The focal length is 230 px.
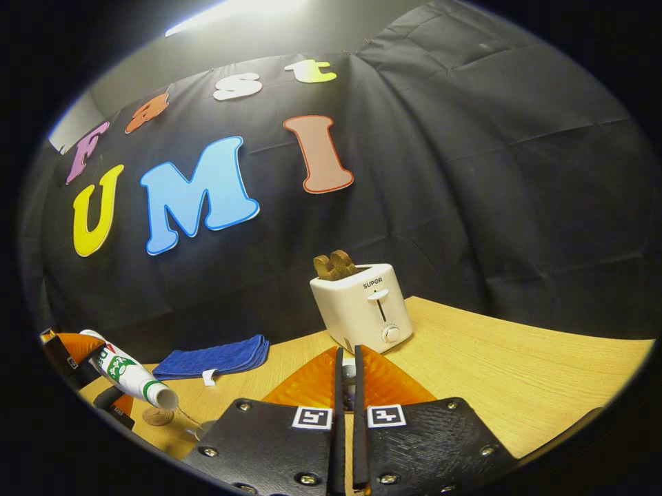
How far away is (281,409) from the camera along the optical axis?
0.198 feet

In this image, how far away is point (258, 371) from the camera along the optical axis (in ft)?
1.24

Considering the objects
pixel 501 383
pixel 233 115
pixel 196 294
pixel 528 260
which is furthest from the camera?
pixel 233 115

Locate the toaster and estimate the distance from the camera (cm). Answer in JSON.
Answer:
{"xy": [363, 306], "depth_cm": 31.2}

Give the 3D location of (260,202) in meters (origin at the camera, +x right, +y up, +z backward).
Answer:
(-0.190, 0.138, -0.563)

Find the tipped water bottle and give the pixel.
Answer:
(129, 375)

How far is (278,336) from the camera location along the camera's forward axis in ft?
1.83

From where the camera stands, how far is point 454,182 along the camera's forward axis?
0.50 meters

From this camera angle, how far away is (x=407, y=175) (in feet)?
1.97

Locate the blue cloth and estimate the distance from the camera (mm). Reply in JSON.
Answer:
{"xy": [212, 358], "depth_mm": 433}

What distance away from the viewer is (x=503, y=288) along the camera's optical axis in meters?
0.41

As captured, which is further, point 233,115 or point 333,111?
point 333,111

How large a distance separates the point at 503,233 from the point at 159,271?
87.7 cm

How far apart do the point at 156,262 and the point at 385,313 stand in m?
0.58

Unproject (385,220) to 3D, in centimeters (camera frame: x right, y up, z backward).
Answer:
(16.0, 9.2, -63.7)

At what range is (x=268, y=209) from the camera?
56.9 cm

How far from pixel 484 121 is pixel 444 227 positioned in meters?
0.37

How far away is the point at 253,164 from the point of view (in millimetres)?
563

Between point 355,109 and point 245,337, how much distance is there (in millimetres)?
950

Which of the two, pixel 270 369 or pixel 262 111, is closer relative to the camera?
pixel 270 369
